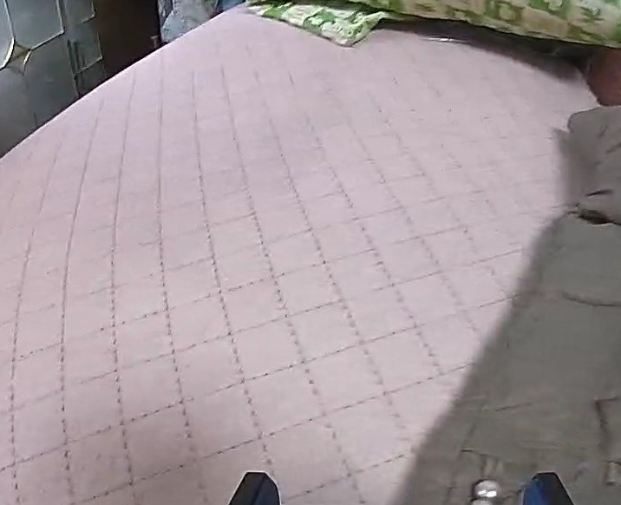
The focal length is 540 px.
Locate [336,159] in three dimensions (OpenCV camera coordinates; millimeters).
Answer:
(21, -79, 451)

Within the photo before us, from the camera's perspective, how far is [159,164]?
457mm

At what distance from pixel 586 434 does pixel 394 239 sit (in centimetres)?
19.2

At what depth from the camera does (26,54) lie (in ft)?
2.714

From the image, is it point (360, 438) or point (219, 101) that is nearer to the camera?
point (360, 438)

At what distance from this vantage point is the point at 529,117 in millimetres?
517

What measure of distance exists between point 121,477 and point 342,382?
0.417ft

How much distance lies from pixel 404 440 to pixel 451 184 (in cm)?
23.7

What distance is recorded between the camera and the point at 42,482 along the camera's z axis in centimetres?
23.7

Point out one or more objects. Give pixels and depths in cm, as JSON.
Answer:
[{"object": "pink quilted bed", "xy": [199, 304], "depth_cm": 32.6}]

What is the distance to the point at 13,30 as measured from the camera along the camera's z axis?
2.573 feet

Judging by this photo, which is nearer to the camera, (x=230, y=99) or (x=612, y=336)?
(x=612, y=336)

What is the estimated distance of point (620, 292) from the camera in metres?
0.285

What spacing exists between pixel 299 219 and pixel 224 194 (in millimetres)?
70

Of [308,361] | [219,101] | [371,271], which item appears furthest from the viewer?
[219,101]

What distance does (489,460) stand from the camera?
212 millimetres

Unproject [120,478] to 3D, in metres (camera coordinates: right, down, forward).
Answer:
(-0.099, 0.107, 0.239)

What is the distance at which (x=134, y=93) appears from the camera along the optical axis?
0.578 m
